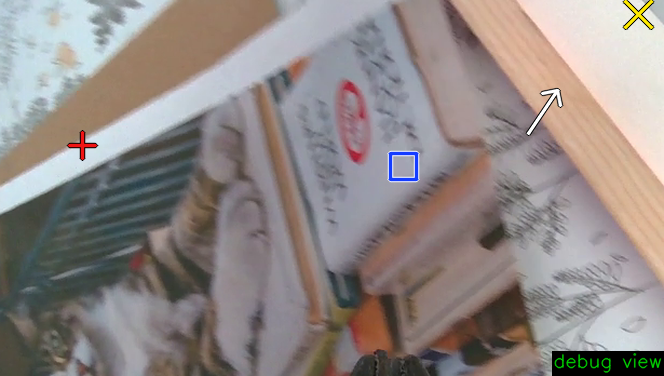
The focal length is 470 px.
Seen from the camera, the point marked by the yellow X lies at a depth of 12.7 centimetres.
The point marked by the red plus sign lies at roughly 27.3 centimetres from the camera.
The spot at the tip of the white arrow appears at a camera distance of 12.7 centimetres.
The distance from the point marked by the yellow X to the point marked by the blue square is 8.6 centimetres.
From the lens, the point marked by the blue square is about 16.8 centimetres away.
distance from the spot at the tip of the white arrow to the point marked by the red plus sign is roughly 24.7 centimetres
